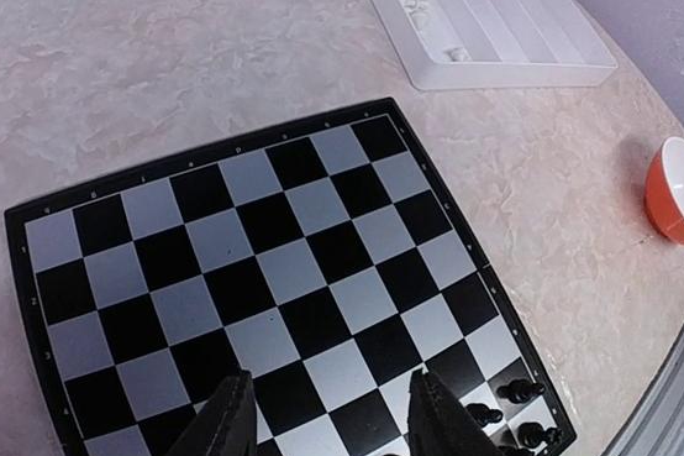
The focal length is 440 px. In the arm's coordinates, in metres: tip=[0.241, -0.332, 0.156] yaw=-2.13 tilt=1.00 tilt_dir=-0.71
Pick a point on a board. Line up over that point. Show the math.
Board: at (304, 253)
Spot straight below the gripper: (273, 400)
Gap right in the picture: about 0.016 m
Gap up in the picture: about 0.083 m
Picture right, in the arm's axes = (cos(yaw), sin(yaw)) = (cos(-2.13), sin(-2.13)) = (-0.531, -0.848)
Picture up, in the arm's axes = (-sin(yaw), cos(yaw)) = (0.848, -0.531)
Move = gap right * picture right + gap up * picture up = 0.016 * (-0.531, -0.848) + 0.083 * (0.848, -0.531) = (0.062, -0.058) m
New position = tip + move = (0.241, -0.332) + (0.062, -0.058) = (0.303, -0.390) m
Distance to move = sqrt(0.062^2 + (-0.058)^2) = 0.085 m
Lined up to begin with (within 0.02 m)? 0.085 >= 0.02, so no
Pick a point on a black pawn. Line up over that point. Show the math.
Black pawn: at (531, 433)
Spot straight below the gripper: (273, 400)
Gap right in the picture: about 0.155 m
Gap up in the picture: about -0.033 m
Picture right, in the arm's axes = (cos(yaw), sin(yaw)) = (cos(-2.13), sin(-2.13)) = (-0.531, -0.848)
Picture up, in the arm's axes = (-sin(yaw), cos(yaw)) = (0.848, -0.531)
Move = gap right * picture right + gap up * picture up = 0.155 * (-0.531, -0.848) + (-0.033) * (0.848, -0.531) = (-0.110, -0.114) m
New position = tip + move = (0.241, -0.332) + (-0.110, -0.114) = (0.131, -0.446) m
Distance to move = sqrt((-0.110)^2 + (-0.114)^2) = 0.158 m
Lined up to begin with (within 0.02 m)? 0.158 >= 0.02, so no
